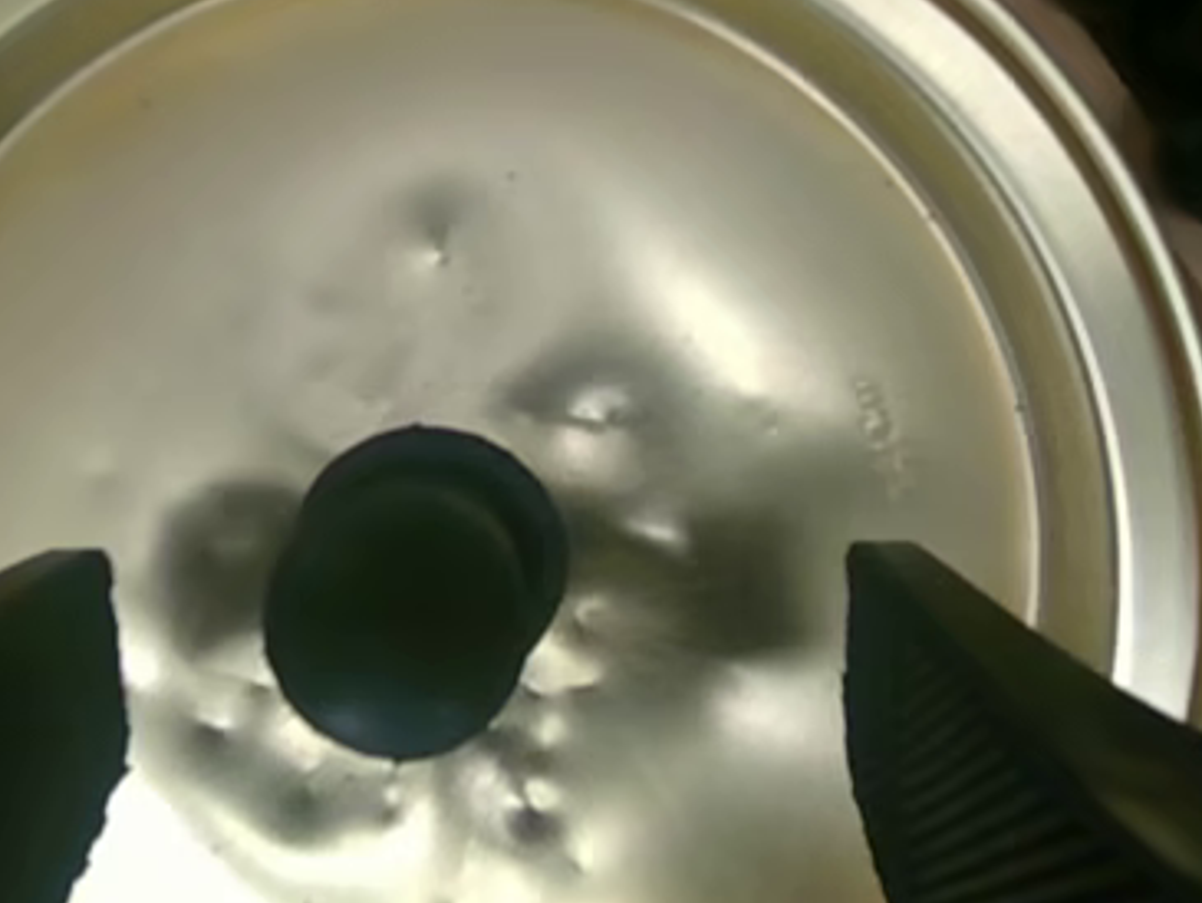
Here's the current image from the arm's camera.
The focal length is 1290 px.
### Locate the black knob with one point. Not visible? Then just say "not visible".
(409, 591)

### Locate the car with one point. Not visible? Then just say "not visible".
not visible

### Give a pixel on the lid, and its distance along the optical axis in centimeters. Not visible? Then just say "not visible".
(627, 245), 13.9 centimeters

